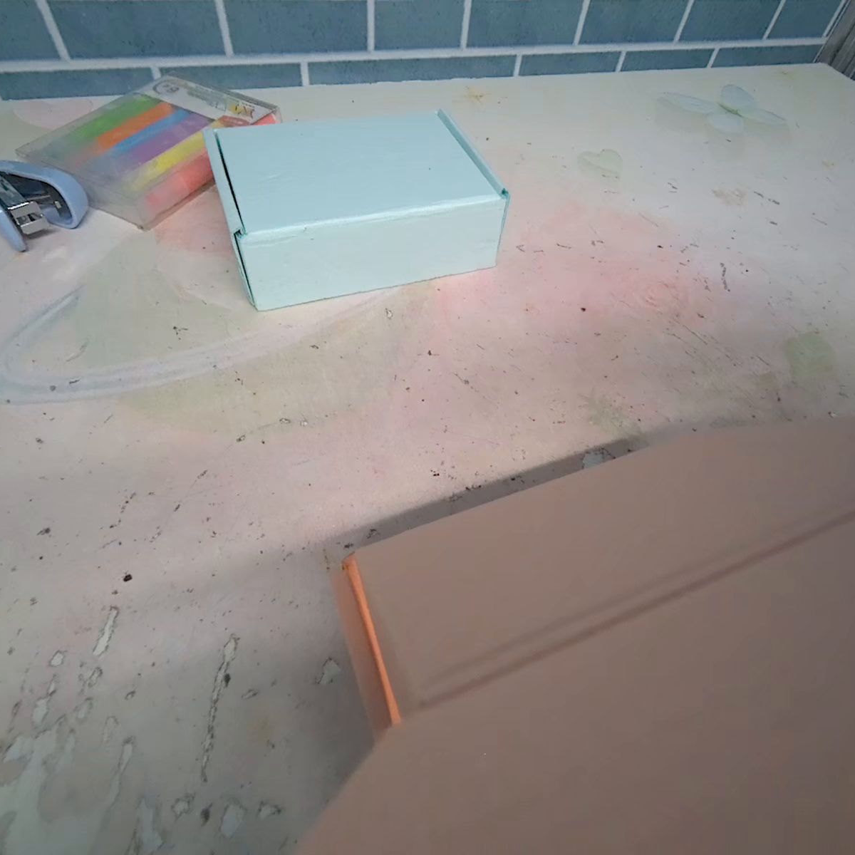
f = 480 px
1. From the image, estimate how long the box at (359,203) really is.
6.0 inches.
